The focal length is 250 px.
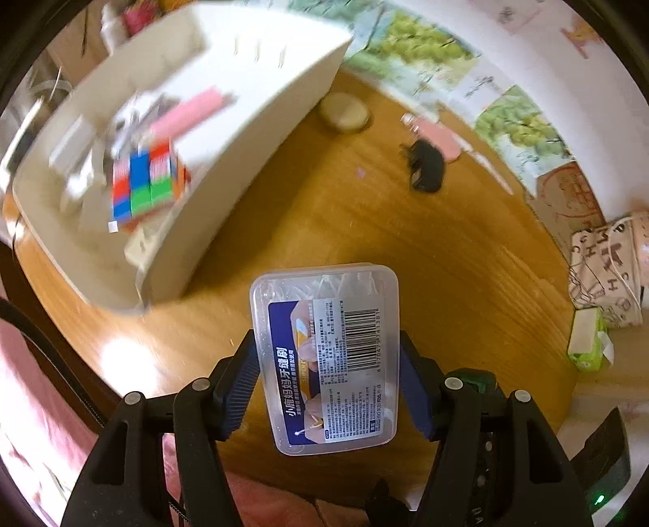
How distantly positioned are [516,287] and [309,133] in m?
0.317

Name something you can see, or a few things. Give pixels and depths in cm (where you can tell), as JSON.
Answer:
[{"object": "green tissue pack", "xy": [587, 338]}, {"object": "pink bar", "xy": [187, 113], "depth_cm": 18.5}, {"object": "wooden table", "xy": [405, 251], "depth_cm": 22.9}, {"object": "round beige disc", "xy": [345, 111], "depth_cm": 22.3}, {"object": "colour cube", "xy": [146, 182], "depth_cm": 13.7}, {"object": "black charger", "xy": [426, 166], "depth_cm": 22.2}]

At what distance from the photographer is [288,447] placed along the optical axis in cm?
9.1

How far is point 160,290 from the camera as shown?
13.2 centimetres

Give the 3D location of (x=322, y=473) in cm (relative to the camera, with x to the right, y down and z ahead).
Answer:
(-0.2, 19.6, 18.3)

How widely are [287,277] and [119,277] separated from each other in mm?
179

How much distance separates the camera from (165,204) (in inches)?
5.64

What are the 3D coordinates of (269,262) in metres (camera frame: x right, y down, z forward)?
(-0.045, -0.007, 0.203)

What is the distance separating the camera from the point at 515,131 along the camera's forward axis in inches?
10.15

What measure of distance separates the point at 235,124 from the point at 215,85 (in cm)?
8.1

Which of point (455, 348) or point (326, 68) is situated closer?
point (326, 68)

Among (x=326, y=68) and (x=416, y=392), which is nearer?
(x=416, y=392)

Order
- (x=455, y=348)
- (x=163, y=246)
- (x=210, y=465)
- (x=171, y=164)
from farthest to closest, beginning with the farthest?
(x=455, y=348)
(x=171, y=164)
(x=163, y=246)
(x=210, y=465)

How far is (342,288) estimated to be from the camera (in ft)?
0.315

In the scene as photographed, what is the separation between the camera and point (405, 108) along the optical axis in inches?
10.23

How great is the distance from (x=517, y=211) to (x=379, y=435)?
0.356 meters

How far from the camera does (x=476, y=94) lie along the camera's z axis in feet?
0.821

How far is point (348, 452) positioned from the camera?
191 mm
